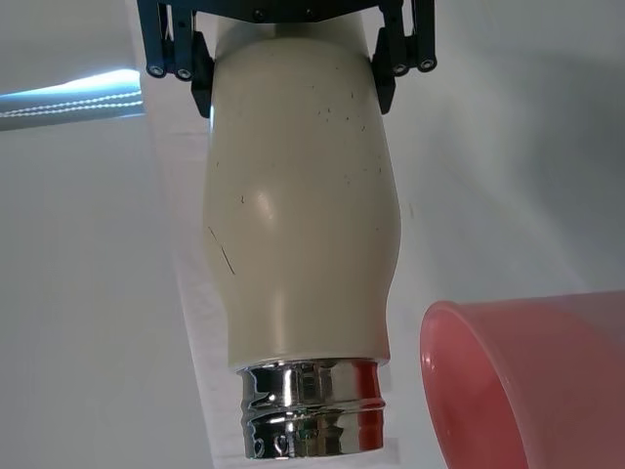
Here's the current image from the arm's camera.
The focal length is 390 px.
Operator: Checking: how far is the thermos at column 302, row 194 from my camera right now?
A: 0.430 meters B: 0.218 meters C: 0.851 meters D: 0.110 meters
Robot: D: 0.110 meters
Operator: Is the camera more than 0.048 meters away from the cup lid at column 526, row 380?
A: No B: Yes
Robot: B: Yes
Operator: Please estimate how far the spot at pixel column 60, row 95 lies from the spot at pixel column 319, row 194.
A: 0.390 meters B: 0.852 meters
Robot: B: 0.852 meters
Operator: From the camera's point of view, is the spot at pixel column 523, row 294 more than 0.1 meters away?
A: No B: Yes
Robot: B: Yes
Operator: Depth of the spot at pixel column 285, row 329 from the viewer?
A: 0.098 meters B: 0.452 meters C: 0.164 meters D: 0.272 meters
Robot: A: 0.098 meters
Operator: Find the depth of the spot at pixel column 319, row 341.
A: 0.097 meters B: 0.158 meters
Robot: A: 0.097 meters
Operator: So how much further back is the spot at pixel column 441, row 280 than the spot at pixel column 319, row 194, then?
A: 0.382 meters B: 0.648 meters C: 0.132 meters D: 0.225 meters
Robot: D: 0.225 meters
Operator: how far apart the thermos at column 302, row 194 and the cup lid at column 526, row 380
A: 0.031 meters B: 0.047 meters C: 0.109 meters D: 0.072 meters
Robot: D: 0.072 meters
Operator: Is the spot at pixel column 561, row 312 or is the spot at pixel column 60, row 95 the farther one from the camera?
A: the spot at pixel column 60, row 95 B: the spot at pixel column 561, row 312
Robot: A: the spot at pixel column 60, row 95
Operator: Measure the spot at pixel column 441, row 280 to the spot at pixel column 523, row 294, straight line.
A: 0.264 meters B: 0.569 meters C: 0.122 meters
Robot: C: 0.122 meters
